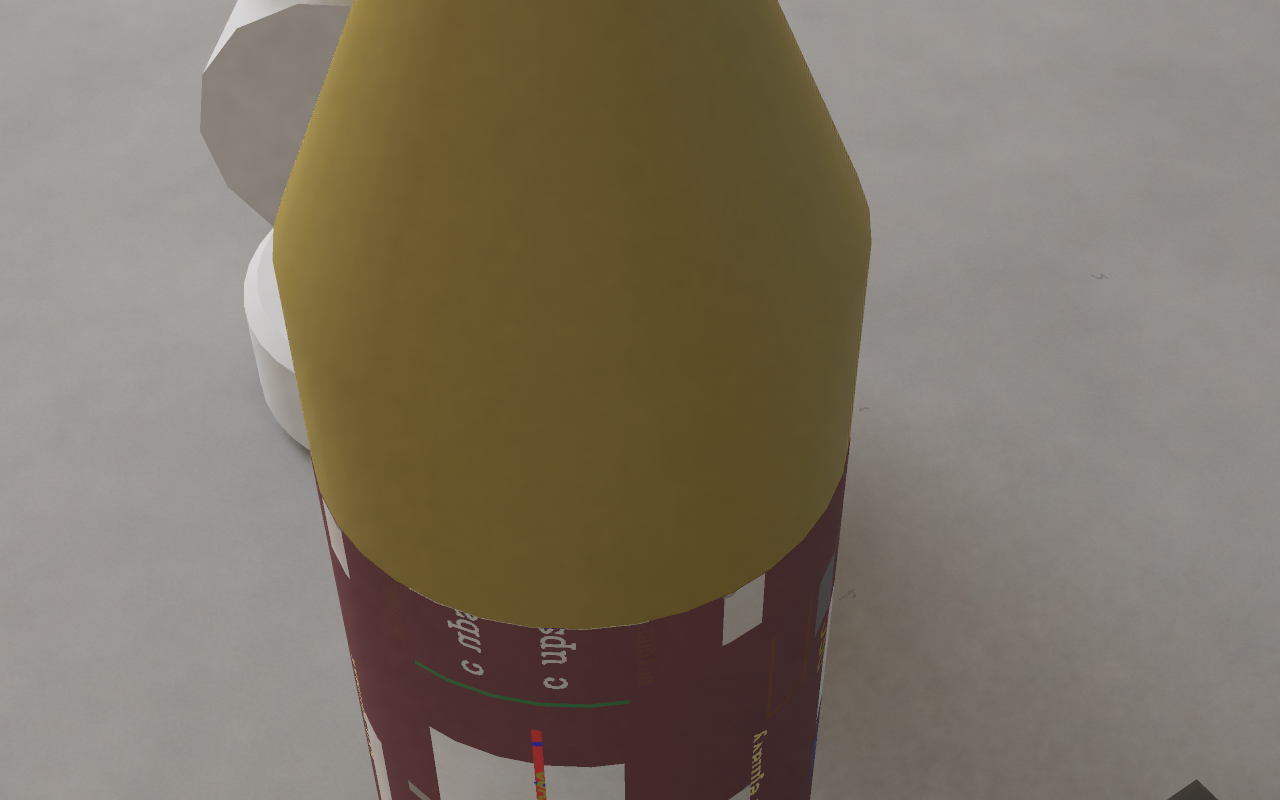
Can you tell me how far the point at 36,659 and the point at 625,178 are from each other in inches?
10.63

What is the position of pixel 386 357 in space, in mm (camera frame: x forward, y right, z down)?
(207, -29, -5)

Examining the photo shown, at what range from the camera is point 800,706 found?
0.896ft

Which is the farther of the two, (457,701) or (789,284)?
(457,701)

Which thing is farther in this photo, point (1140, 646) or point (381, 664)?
point (1140, 646)

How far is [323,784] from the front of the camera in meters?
0.39

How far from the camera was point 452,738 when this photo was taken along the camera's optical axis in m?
0.26

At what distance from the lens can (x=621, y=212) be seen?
0.20 meters

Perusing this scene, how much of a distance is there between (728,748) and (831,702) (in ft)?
0.48

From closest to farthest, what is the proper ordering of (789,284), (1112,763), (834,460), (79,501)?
(789,284) < (834,460) < (1112,763) < (79,501)

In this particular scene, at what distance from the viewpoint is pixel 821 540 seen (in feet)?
0.81

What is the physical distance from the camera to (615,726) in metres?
0.25

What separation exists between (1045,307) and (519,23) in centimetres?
33.0

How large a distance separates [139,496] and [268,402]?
4.0cm

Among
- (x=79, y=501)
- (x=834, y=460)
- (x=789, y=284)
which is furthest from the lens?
(x=79, y=501)

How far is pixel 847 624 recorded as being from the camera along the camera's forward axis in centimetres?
41.8

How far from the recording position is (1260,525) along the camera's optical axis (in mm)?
438

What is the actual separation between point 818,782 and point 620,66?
9.21 inches

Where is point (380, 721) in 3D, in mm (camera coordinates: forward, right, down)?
(272, -39, 48)

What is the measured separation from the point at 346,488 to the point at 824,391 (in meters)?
0.06

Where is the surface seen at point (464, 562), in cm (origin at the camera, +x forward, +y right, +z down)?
(22.4, -2.2, 2.0)

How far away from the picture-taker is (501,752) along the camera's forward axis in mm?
253
